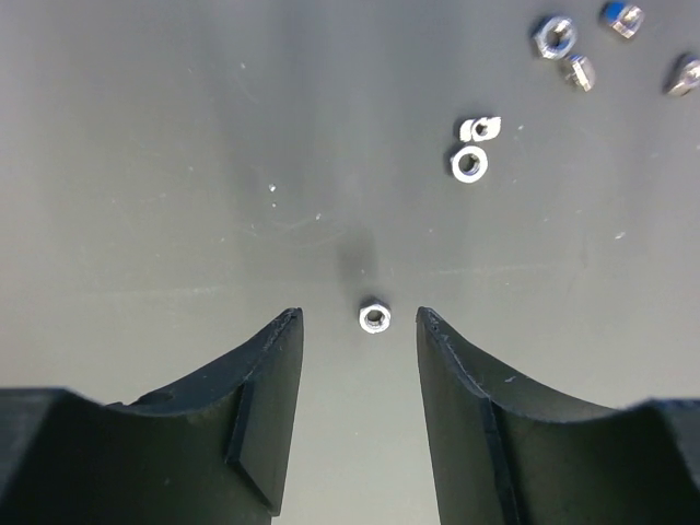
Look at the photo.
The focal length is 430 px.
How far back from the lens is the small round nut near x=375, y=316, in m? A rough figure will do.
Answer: 0.19 m
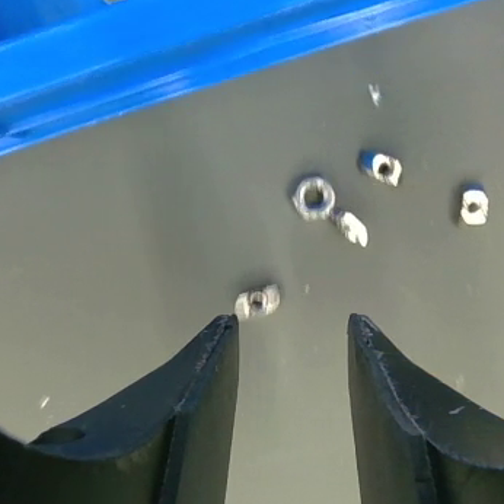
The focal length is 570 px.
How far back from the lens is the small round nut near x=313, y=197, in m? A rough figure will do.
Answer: 0.19 m
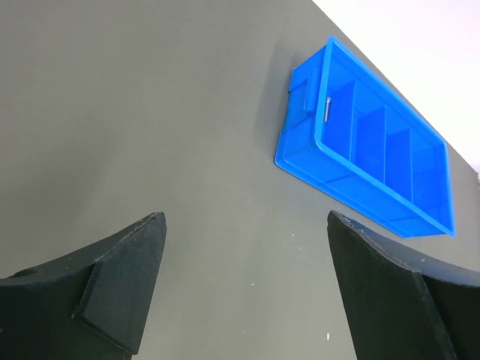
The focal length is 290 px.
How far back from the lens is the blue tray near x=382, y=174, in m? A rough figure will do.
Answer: 0.48 m
